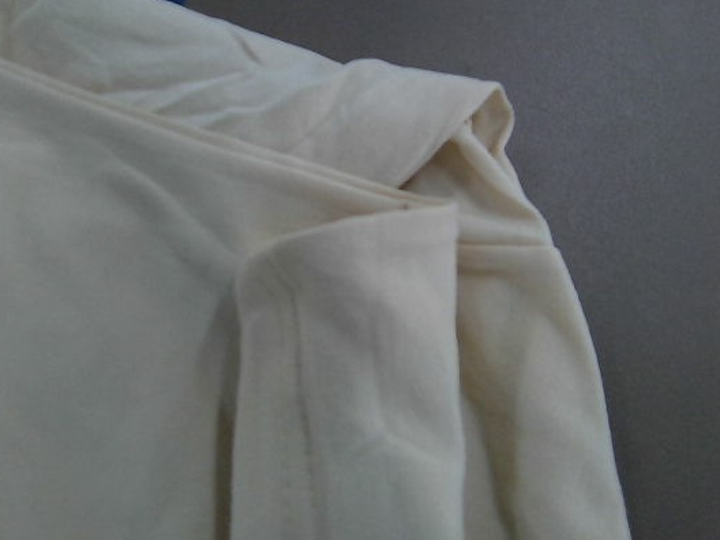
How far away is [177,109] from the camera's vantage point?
0.151 m

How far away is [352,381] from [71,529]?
0.221ft

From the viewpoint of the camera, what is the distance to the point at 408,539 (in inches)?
5.13

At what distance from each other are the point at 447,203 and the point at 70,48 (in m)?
0.100

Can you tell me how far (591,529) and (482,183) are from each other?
0.276 ft

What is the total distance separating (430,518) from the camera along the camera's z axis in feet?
0.431

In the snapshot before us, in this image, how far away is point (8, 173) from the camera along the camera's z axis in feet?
0.462

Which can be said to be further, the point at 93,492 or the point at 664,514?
the point at 664,514

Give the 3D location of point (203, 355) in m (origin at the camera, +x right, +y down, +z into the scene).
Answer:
(-0.036, 0.019, 0.144)

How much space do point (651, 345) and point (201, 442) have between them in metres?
0.116

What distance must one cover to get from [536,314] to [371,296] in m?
0.042

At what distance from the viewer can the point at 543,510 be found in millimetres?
143

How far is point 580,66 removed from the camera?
0.602ft

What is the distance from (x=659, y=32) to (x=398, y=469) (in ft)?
0.492

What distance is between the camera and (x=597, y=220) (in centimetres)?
17.3

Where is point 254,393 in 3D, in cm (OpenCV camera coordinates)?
(-2.2, 2.6, 13.5)

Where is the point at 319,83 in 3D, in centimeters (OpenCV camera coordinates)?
(-1.0, -4.6, 15.5)

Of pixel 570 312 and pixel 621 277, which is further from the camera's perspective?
pixel 621 277

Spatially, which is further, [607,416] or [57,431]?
[607,416]

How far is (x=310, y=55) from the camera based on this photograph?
0.546 feet

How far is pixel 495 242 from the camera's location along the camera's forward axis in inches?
5.99
